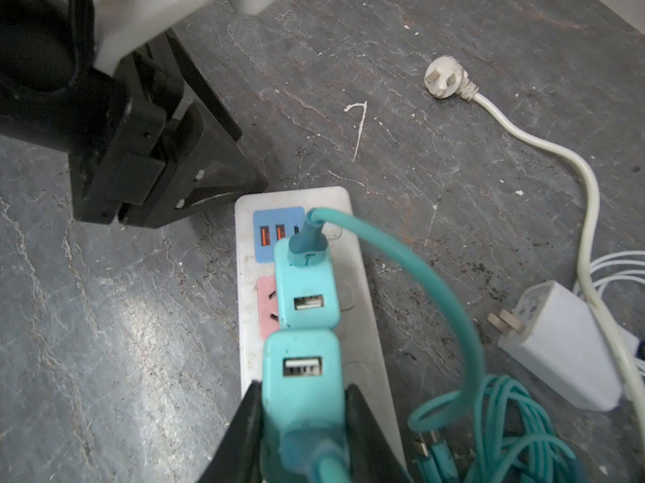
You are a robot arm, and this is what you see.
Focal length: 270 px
1. Farther one, pixel (165,290) or pixel (256,425)?
a. pixel (256,425) b. pixel (165,290)
b.
2. Which is further into the scene, pixel (527,73) or pixel (202,425)?
a. pixel (527,73) b. pixel (202,425)
a.
3. Find the depth of pixel (538,325).
a. 17 cm b. 26 cm c. 11 cm
a.
4. From this vantage point, how far off is pixel (90,359)?
a. 39 cm b. 62 cm c. 25 cm d. 16 cm
d.
5. How far into the scene is pixel (107,371), counting from the camera?
a. 16 cm b. 27 cm
a.
